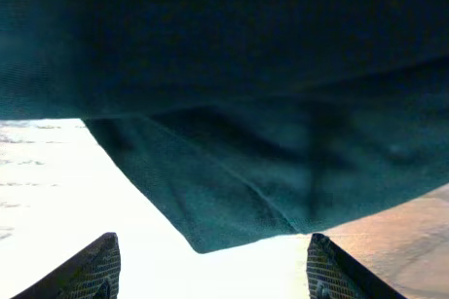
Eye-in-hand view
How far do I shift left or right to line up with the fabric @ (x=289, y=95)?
Right by 2.4 cm.
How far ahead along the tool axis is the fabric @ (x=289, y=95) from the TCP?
2.7 cm.
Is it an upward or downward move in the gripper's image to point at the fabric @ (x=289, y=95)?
Up.
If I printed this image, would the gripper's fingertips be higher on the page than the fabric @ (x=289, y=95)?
No.
